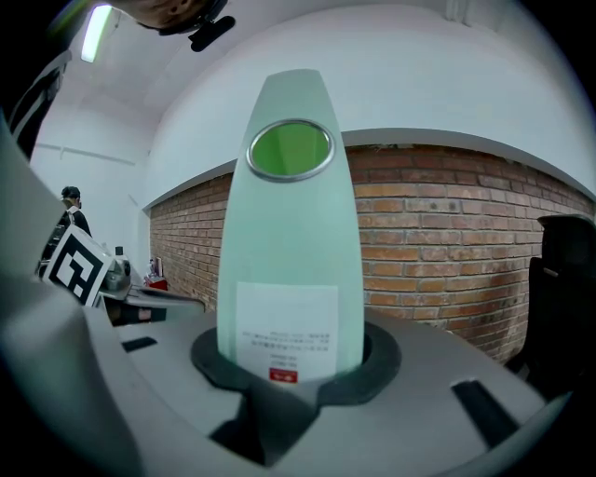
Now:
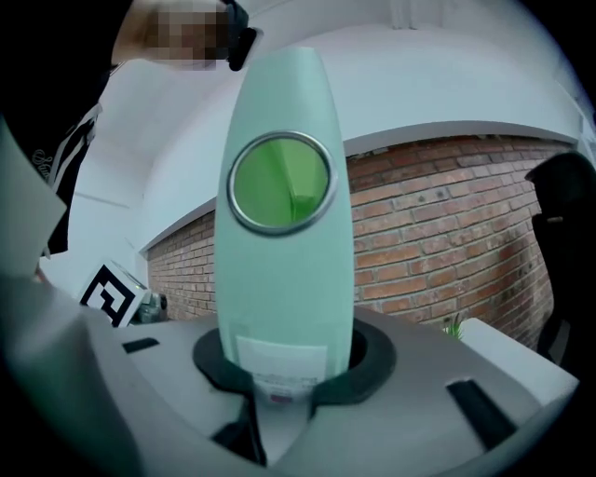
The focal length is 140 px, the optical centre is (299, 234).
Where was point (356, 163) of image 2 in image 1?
[377, 152]
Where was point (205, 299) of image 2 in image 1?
[206, 262]
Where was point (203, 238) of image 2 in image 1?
[209, 202]
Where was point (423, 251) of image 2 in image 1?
[421, 256]
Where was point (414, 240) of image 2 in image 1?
[416, 244]
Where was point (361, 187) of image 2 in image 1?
[378, 180]
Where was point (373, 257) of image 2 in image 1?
[374, 251]
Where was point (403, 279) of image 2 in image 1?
[396, 278]
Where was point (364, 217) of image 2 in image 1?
[374, 210]
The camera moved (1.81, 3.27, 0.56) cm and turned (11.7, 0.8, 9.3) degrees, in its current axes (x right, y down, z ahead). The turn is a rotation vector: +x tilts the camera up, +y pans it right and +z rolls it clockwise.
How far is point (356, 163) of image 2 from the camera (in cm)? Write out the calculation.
Match in image 1: (377, 152)
Lens distortion: too large to triangulate
Depth ≈ 52.3 cm
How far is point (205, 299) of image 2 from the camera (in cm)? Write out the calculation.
Match in image 1: (206, 262)
Lens distortion: too large to triangulate
Depth ≈ 76.7 cm
